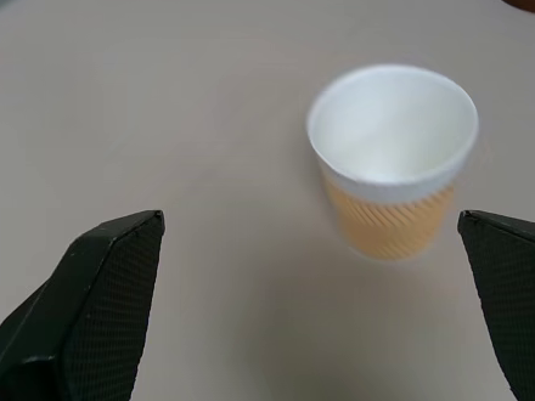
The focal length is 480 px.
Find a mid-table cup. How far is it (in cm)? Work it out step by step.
Position in the image: (393, 158)
Edges: (346, 237), (417, 68)
Span in the image = sqrt((417 - 346)**2 + (237 - 68)**2) = 183 px
Actual span ~ 9.2 cm
Distance = focal length * actual span / span in the image = 480 * 9.2 / 183 = 24.1 cm
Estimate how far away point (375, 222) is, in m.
0.226
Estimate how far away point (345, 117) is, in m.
0.240
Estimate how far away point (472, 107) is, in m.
0.207
